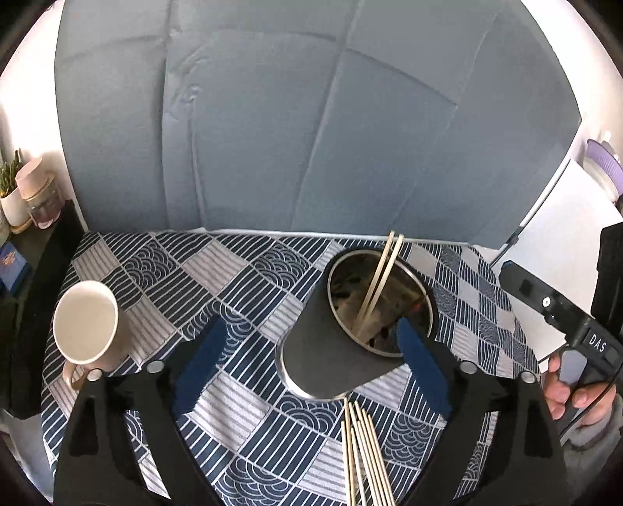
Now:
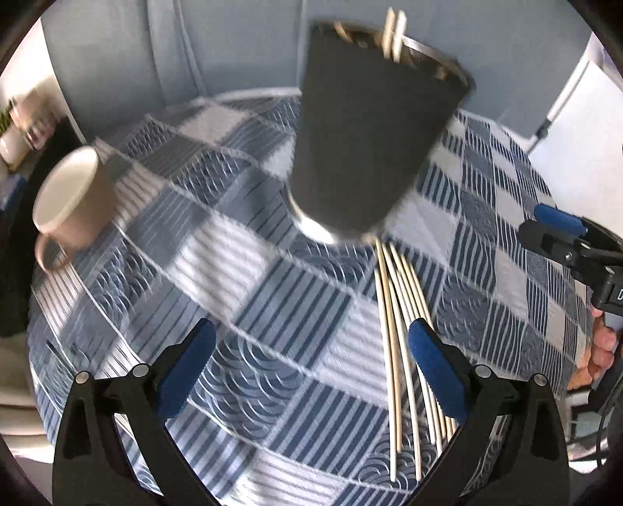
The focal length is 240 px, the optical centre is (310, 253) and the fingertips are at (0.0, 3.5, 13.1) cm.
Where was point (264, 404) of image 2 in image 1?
[263, 501]
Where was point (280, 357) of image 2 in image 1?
[273, 474]
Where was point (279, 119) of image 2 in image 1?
[273, 269]
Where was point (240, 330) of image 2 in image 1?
[245, 458]
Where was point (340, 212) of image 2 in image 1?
[320, 389]
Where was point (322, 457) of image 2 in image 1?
out of view
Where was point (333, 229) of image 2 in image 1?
[312, 393]
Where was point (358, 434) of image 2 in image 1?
out of view
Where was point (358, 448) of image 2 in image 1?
out of view
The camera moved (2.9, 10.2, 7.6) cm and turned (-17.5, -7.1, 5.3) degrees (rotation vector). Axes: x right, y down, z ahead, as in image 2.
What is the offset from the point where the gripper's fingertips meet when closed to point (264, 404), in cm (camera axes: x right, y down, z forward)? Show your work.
Match in image 1: (263, 501)
Lens distortion: too large to triangulate
Depth by eye ≈ 15.2 cm
Right of the camera ≈ -3.4 cm
Down from the camera ≈ 11.3 cm
From the fingertips = (right, down, depth) − fingertips = (-3.4, 11.3, 15.2) − (0.0, 3.5, 13.1) = (-3.4, 7.8, 2.1) cm
Would closing now pinch that exact spot? no
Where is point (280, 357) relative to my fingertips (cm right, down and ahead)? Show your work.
Match in image 1: (273, 474)
Lens distortion: too large to triangulate
Depth by eye ≈ 16.9 cm
Right of the camera ≈ -2.3 cm
Down from the camera ≈ 7.8 cm
From the fingertips = (right, down, depth) − fingertips = (-2.3, 7.8, 16.9) − (0.0, 3.5, 13.1) = (-2.3, 4.3, 3.8) cm
Would closing now pinch that exact spot? no
